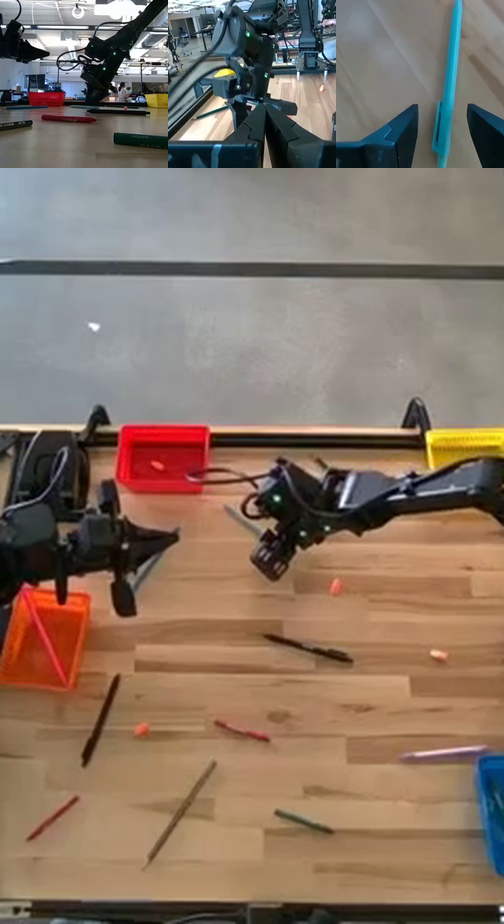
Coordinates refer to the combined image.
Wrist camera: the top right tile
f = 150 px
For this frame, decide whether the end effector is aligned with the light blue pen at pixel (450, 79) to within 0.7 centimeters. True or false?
False

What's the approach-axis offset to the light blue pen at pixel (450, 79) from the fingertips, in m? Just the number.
0.018

